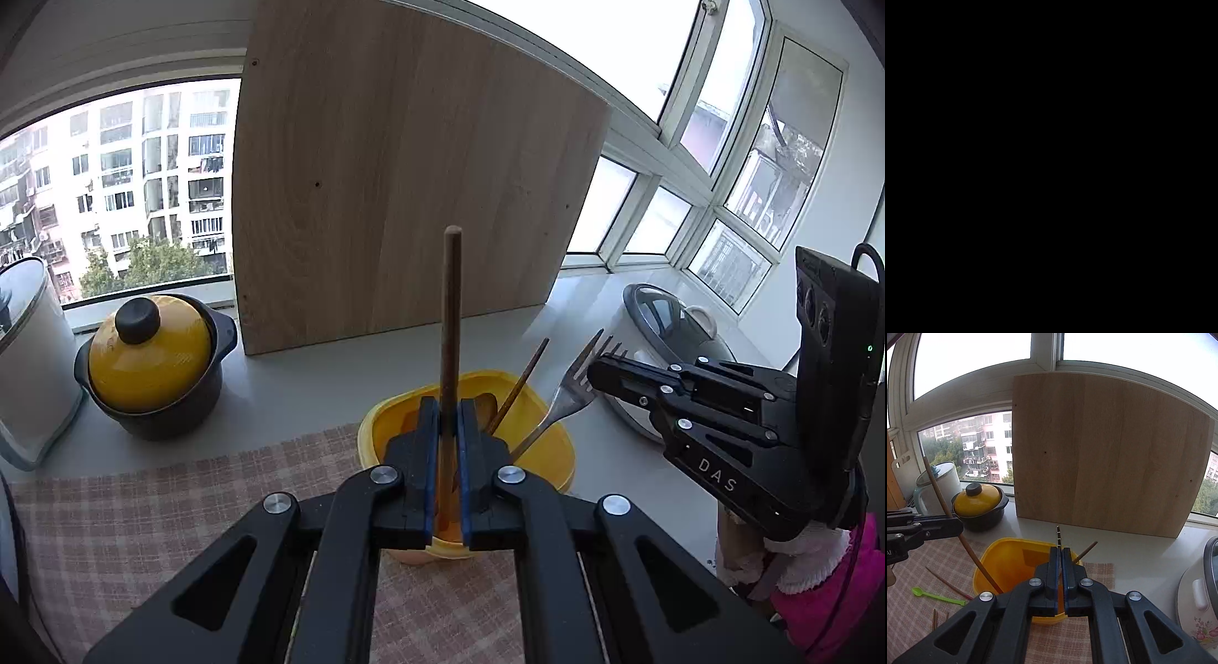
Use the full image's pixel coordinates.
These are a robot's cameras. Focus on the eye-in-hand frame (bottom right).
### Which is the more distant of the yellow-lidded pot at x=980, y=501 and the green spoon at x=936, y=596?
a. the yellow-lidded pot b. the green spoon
a

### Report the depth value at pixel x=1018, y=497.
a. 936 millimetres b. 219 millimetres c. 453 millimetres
c

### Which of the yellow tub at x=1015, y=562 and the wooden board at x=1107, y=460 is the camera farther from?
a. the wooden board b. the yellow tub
a

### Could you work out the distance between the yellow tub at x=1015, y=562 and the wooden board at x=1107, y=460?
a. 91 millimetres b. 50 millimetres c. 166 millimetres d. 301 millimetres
d

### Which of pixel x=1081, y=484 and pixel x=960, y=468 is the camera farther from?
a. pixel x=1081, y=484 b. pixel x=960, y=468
b

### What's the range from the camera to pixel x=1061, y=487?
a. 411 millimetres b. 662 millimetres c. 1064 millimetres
a

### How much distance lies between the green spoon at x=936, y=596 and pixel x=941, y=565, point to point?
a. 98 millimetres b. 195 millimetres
a

